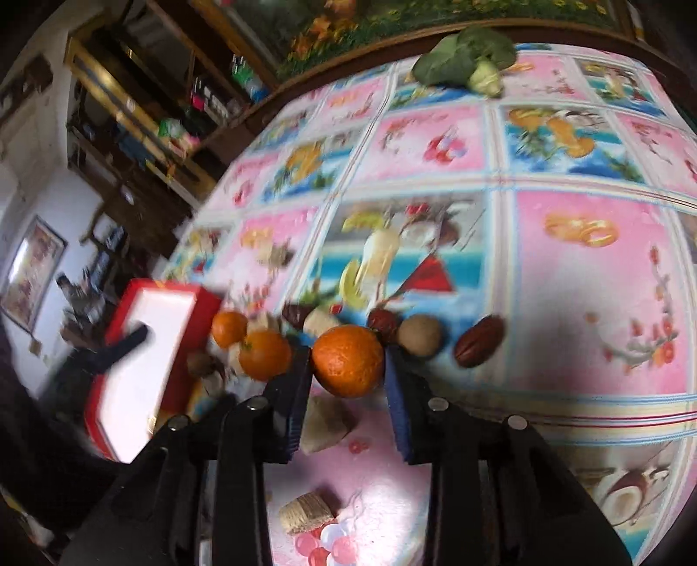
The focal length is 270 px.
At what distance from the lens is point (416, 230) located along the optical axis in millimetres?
173

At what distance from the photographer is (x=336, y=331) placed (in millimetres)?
117

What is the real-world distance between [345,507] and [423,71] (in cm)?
42.6

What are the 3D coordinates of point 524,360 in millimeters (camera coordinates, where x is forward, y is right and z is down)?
(103, 84, 35)

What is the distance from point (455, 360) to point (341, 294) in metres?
0.087

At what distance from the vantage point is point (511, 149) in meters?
0.165

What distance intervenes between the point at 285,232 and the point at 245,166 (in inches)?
10.24

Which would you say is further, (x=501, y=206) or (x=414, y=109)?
(x=414, y=109)

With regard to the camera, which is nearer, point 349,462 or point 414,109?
point 349,462

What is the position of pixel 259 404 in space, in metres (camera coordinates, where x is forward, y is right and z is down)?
(0.076, -0.027, 0.037)

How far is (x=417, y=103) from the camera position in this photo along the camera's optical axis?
0.269m

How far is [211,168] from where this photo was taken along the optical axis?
5.934 feet

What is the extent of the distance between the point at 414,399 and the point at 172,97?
7.927ft

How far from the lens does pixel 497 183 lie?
0.157 meters

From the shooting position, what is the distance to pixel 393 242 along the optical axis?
178 mm

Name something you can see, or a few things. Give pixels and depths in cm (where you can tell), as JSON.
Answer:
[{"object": "leafy green vegetable", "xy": [465, 59]}, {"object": "round brown fruit", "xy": [420, 335], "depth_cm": 11.9}, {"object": "red-rimmed white tray", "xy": [205, 305], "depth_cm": 22.8}]

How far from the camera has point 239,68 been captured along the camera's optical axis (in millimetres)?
954

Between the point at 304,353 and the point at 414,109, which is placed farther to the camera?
the point at 414,109
